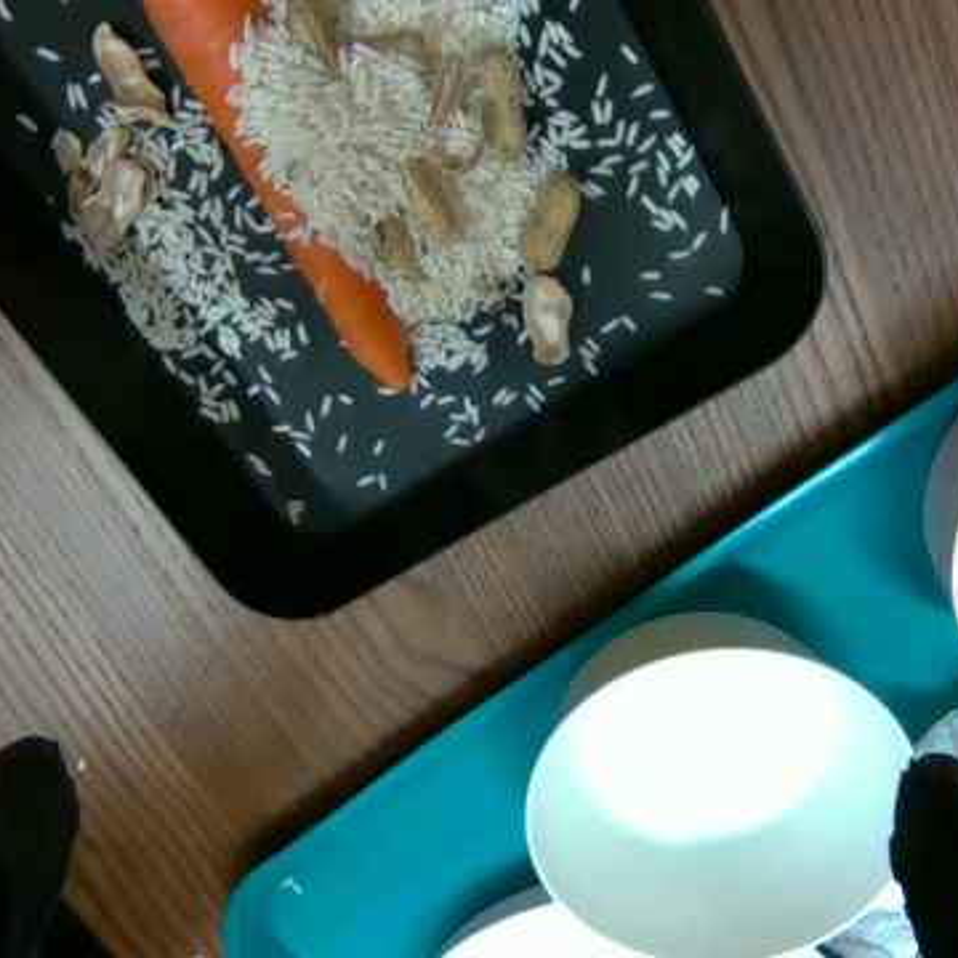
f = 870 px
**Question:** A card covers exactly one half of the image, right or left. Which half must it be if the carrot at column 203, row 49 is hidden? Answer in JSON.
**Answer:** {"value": "left"}

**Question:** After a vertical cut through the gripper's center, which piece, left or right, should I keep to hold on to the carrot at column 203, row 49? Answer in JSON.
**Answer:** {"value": "left"}

